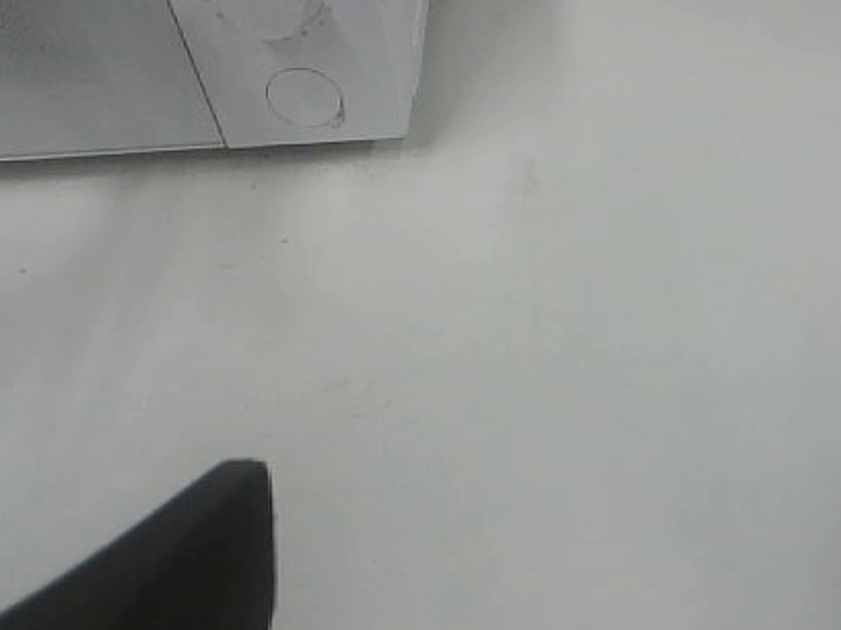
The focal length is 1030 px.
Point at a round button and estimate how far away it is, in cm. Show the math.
Location: (301, 93)
Edge pixels: (266, 97), (341, 97)
Size in the image = 341 - 266 = 75 px
True size ≈ 3.5 cm
Distance = focal length × true size / size in the image = 1030 × 3.5 / 75 = 48.1 cm
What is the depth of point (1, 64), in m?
0.468
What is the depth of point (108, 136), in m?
0.504
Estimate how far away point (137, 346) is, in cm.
46.3
